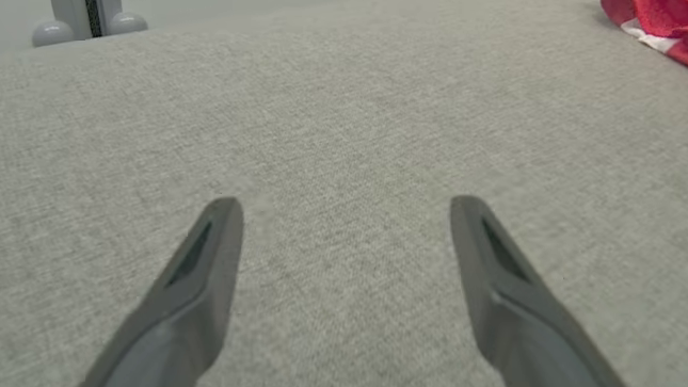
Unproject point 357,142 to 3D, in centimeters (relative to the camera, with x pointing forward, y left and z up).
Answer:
(19.5, -0.5, 1.9)

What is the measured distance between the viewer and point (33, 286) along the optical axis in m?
0.130

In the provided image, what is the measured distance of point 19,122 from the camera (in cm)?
18.5

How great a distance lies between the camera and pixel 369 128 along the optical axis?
0.666 feet

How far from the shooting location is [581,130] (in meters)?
0.221

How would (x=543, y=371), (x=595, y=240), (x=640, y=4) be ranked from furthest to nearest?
(x=640, y=4), (x=595, y=240), (x=543, y=371)

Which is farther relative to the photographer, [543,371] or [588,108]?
[588,108]

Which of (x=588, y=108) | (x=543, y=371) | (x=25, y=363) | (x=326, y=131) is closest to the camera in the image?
(x=543, y=371)

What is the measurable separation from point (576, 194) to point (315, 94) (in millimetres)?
110

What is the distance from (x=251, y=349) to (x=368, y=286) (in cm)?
3.5

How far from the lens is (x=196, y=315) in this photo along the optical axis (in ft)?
0.255

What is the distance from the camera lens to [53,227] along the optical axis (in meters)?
0.145

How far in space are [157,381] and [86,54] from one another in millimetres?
212

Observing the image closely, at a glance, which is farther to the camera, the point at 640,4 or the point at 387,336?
the point at 640,4

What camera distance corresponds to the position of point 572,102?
24.0cm

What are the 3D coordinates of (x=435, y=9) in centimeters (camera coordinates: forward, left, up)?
(34.1, -6.1, 12.3)

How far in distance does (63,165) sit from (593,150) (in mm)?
195

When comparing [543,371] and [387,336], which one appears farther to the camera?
[387,336]

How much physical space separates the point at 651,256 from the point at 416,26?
0.196m

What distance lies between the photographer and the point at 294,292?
13.6 centimetres

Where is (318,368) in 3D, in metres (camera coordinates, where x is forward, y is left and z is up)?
(0.121, 0.006, -0.040)

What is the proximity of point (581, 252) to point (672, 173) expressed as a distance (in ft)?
0.255

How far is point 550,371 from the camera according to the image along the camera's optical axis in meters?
0.068
